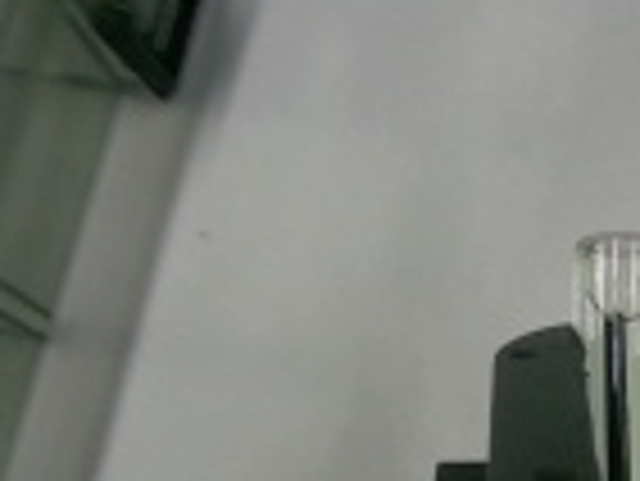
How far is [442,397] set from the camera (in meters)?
0.164

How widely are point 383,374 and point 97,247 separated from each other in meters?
0.056

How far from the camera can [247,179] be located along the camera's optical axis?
18.6 cm

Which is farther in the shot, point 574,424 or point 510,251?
point 510,251

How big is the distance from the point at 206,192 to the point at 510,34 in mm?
63

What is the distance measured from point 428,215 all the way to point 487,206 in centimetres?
1.1

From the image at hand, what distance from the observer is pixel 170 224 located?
185 millimetres

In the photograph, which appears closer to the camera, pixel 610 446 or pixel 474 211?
pixel 610 446

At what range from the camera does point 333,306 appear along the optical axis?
174mm

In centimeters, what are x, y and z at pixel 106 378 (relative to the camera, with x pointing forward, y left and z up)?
(17.7, 3.5, -2.4)

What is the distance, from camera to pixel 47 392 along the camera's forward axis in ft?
0.584

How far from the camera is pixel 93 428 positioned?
17.4cm

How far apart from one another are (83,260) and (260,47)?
51mm

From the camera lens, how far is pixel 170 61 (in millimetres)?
187

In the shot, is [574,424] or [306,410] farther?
[306,410]

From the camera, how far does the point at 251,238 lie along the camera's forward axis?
181mm

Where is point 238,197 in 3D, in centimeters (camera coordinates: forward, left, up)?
(18.5, 1.3, 0.7)
